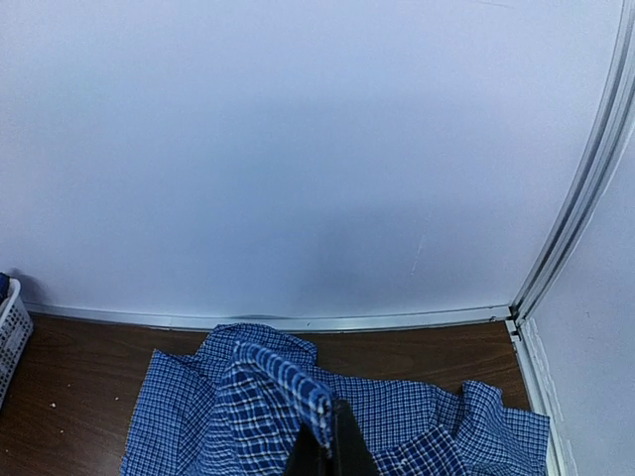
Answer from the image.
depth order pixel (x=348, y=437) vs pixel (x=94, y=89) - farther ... Pixel (x=94, y=89).
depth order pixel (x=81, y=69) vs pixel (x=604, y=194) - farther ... Pixel (x=604, y=194).
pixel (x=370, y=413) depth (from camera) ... 38.8 centimetres.
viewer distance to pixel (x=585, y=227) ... 35.9 centimetres.
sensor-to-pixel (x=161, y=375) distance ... 40.8 centimetres.
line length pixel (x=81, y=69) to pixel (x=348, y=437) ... 39.6 centimetres.
